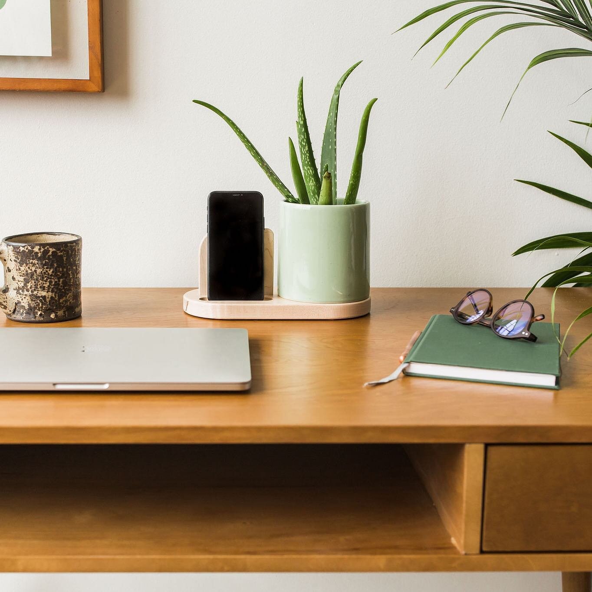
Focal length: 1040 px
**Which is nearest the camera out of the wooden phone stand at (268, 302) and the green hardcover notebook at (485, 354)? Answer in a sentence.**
I'd say the green hardcover notebook.

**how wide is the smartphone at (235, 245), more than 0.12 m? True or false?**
False

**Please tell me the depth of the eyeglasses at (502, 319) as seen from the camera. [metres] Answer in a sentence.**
It's roughly 1.30 m from the lens.

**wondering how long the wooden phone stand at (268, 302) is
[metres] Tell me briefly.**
close to 0.25 m

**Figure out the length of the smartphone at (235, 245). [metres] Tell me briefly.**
Maybe 0.15 m.

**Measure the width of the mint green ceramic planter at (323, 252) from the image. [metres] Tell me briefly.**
0.12 m

